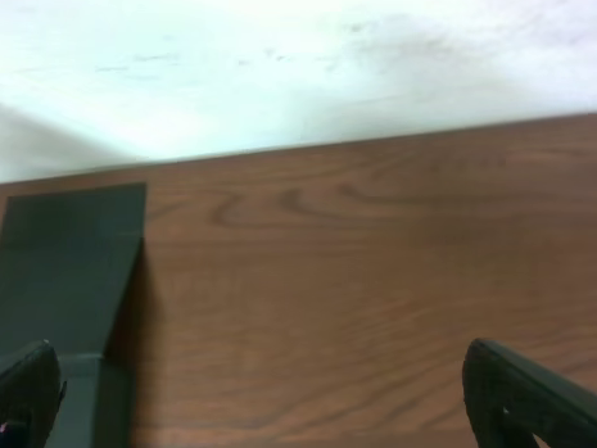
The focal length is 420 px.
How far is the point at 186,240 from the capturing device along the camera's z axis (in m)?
0.510

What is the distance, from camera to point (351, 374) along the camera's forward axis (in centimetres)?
44.0

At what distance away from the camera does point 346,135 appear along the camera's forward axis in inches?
22.97

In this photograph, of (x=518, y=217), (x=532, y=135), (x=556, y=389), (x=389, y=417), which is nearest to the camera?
(x=556, y=389)

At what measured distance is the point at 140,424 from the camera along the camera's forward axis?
1.368ft

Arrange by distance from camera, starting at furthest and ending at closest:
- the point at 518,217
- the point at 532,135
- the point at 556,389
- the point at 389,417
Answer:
the point at 532,135, the point at 518,217, the point at 389,417, the point at 556,389

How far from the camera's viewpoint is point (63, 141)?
52.9cm

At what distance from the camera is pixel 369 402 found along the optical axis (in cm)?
42.7

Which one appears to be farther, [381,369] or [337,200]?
[337,200]

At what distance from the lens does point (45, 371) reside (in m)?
0.086

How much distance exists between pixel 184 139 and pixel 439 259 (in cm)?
35.7

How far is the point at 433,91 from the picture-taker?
1.744 ft

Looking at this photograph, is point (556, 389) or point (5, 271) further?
point (5, 271)

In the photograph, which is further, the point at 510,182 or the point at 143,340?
the point at 510,182

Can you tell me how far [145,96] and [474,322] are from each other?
17.77 inches

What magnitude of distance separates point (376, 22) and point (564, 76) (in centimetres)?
26.0

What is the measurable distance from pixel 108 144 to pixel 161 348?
0.285 meters

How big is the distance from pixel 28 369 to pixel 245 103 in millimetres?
468

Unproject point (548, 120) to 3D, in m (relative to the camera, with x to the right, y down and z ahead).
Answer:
(0.329, -0.138, 0.583)

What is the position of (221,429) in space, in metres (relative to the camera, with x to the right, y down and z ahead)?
(-0.078, 0.207, 0.415)

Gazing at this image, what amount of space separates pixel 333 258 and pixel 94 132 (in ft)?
1.144

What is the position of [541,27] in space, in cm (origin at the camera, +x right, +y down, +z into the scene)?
(25.7, -21.0, 46.8)

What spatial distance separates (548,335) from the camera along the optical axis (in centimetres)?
45.6
